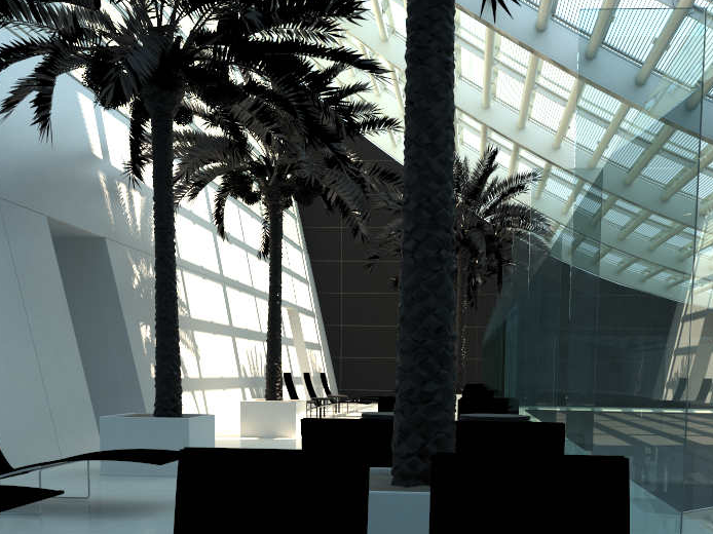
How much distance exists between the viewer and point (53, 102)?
14242 mm

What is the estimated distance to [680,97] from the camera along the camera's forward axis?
3.83 meters

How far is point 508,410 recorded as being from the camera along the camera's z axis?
33.5 ft

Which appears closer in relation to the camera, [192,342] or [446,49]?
[446,49]

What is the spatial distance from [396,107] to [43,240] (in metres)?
17.9

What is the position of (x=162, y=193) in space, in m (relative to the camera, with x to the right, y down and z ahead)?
(-2.16, -0.78, 10.65)

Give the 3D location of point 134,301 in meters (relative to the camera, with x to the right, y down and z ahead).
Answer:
(-3.64, 0.59, 15.21)

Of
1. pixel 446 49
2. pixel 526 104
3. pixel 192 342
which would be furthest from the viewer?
pixel 526 104

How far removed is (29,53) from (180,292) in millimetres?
7779

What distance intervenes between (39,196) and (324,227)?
2311 cm

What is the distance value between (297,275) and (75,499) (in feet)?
78.8

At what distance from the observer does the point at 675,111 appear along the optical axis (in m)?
3.83

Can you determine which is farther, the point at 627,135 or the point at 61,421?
the point at 61,421

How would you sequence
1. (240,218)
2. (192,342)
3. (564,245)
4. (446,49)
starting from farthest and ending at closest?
(240,218), (192,342), (564,245), (446,49)

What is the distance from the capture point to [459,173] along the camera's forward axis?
22.4 m

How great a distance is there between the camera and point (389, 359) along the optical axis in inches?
1368

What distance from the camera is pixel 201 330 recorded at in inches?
733

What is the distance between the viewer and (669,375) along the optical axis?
12.2 ft

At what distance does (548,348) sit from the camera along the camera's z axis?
258 inches

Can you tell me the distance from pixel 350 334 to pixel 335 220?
4.34m

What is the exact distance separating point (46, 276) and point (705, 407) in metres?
10.4

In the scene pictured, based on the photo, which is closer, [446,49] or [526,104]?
[446,49]

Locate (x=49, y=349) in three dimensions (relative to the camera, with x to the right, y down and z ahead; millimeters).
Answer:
(-3890, 1062, 11691)
